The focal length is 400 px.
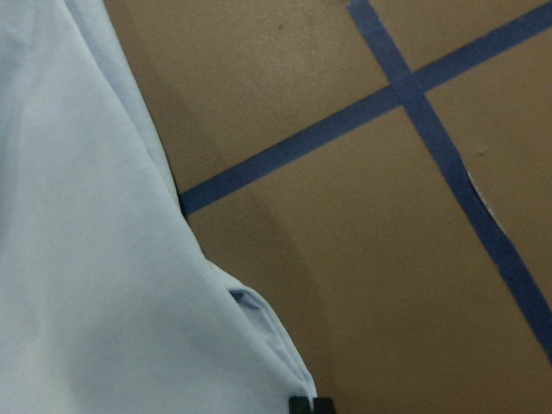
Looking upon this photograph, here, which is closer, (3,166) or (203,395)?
(203,395)

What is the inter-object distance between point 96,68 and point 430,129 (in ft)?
0.484

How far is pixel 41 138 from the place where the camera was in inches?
6.93

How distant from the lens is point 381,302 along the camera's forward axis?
6.13 inches

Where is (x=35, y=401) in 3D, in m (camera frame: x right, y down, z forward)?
(-0.102, 0.083, 0.168)

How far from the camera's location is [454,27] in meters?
0.165

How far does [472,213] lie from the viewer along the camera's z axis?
0.155 meters

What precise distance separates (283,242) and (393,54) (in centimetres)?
9.1

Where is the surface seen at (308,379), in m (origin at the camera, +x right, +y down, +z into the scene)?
(0.012, 0.066, 0.151)

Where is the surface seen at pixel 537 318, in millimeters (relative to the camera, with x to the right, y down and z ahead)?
(97, 42, 147)

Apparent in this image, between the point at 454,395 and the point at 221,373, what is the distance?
8.8cm

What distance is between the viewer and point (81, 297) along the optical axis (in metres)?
0.166

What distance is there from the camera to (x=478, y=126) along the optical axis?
6.26 inches

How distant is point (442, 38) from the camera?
165mm

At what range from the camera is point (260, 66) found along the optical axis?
0.578 feet

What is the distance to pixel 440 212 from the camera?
15.7cm

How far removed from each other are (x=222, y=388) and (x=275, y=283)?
0.045m

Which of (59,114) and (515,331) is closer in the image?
(515,331)

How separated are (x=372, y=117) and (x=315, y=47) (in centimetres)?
4.0

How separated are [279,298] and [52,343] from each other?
98mm
